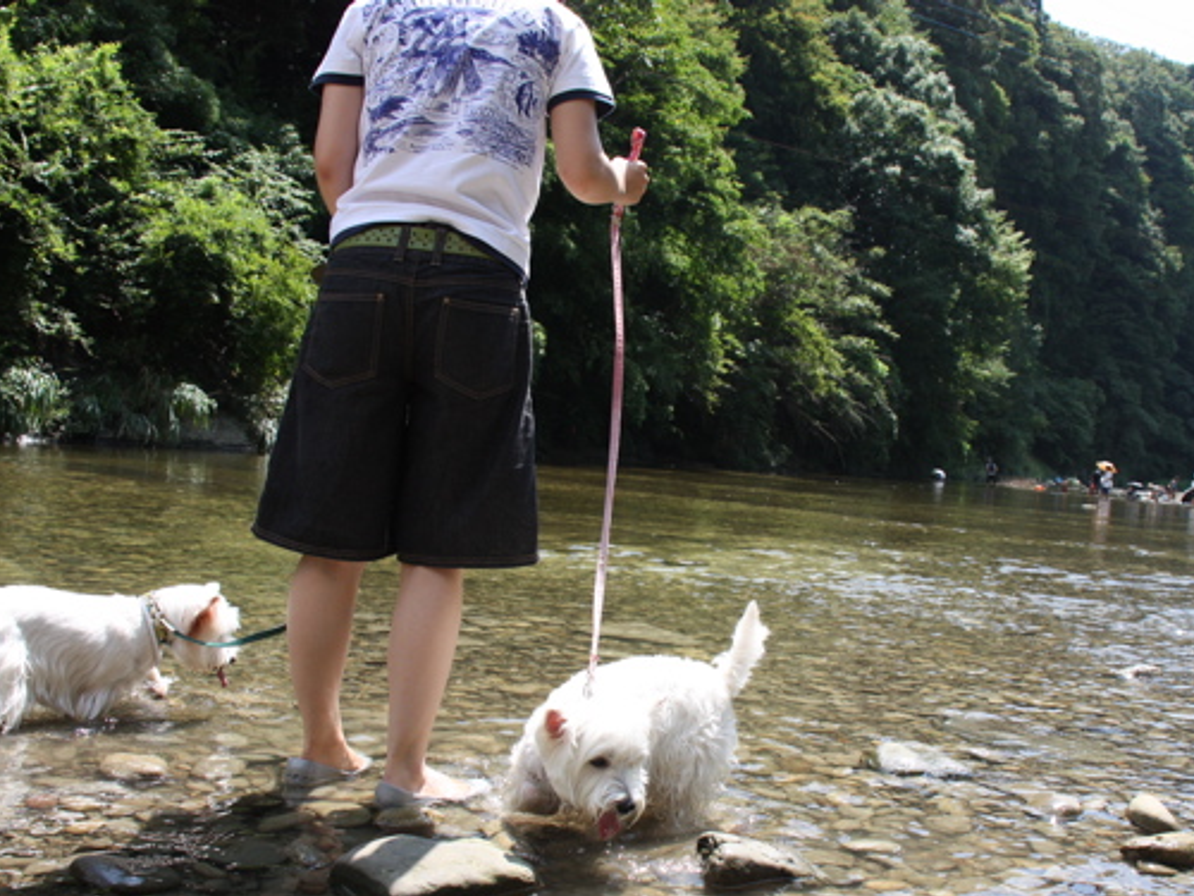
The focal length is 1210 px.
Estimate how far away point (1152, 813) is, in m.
3.215
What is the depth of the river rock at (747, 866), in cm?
270.5
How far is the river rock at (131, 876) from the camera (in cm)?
242.0
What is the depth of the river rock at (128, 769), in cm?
320.1
